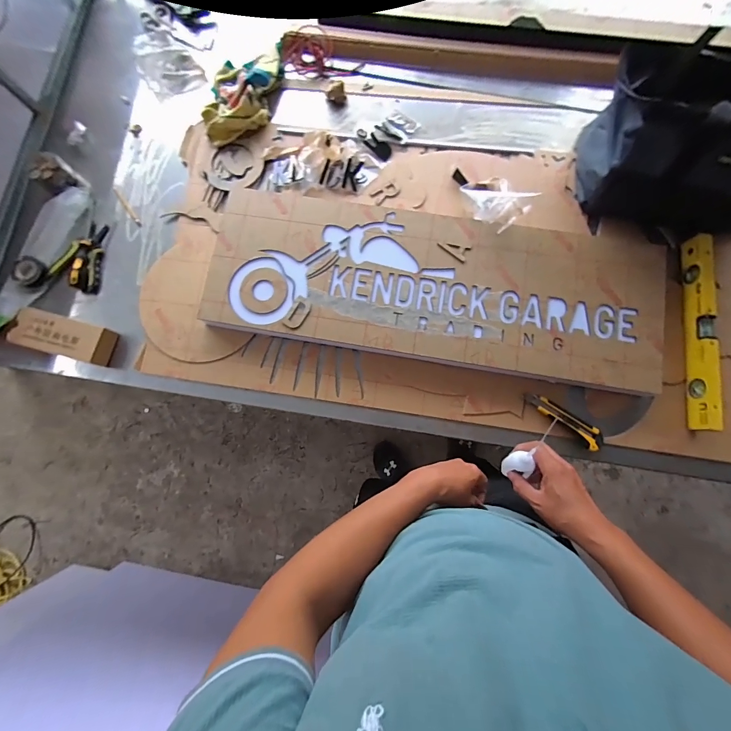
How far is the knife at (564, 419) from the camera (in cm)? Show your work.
Edge pixels: (526, 394), (599, 449)
Actual size parallel to the image plane ≈ 17.8 cm
Apparent size = sqrt((599 - 526)^2 + (449 - 394)^2) = 91 px
Focal length ≈ 350 px
Distance from the camera = focal length * actual size / apparent size = 350 * 17.8 / 91 = 68.5 cm
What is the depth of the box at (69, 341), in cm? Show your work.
Edge pixels: (12, 323), (114, 351)
Actual size parallel to the image plane ≈ 22.4 cm
Apparent size = sqrt((114 - 12)^2 + (351 - 323)^2) = 106 px
Distance from the camera = focal length * actual size / apparent size = 350 * 22.4 / 106 = 74.0 cm
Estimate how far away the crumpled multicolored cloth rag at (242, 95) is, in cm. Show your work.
Edge pixels: (279, 42), (215, 146)
Actual size parallel to the image plane ≈ 28.9 cm
Apparent size = sqrt((279 - 215)^2 + (146 - 42)^2) = 122 px
Distance from the camera = focal length * actual size / apparent size = 350 * 28.9 / 122 = 82.9 cm
